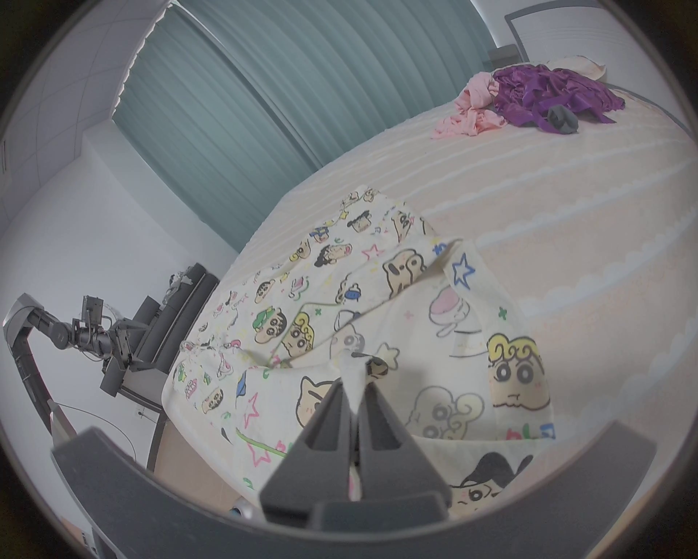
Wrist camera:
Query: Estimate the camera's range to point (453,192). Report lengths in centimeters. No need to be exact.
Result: ~22 cm
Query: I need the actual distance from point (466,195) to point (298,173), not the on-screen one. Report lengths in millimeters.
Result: ~1742 mm
